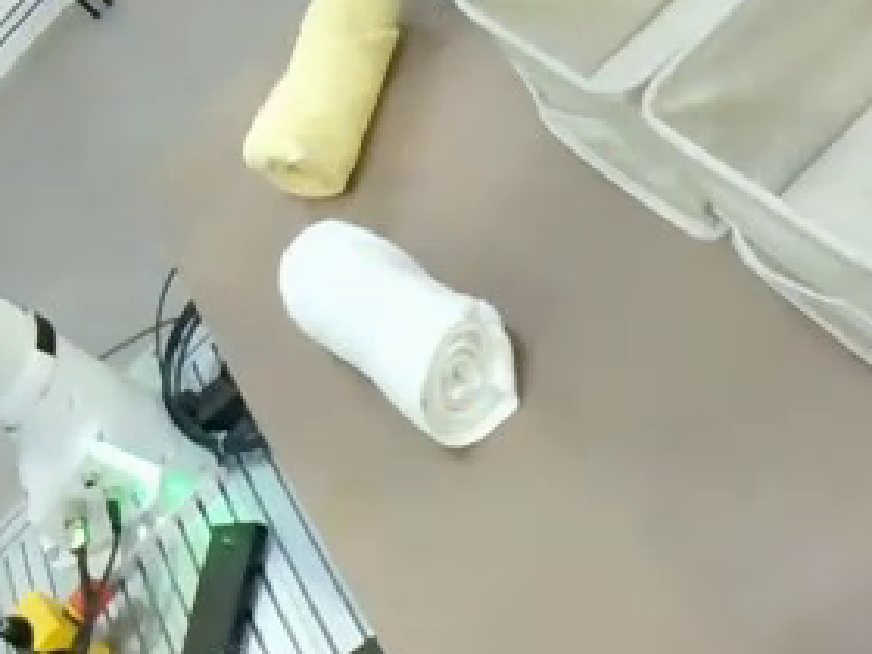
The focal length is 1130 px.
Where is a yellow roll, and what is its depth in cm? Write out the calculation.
Pixel: (306, 132)
Edge pixels: (288, 62), (376, 104)
Apparent size = sqrt((376 - 288)^2 + (104 - 62)^2) = 98 px
Real size: about 8.3 cm
Distance = focal length * real size / apparent size = 1130 * 8.3 / 98 = 95.7 cm
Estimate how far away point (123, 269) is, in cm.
274.2
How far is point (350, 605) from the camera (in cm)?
91.5
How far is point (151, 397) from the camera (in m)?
1.112
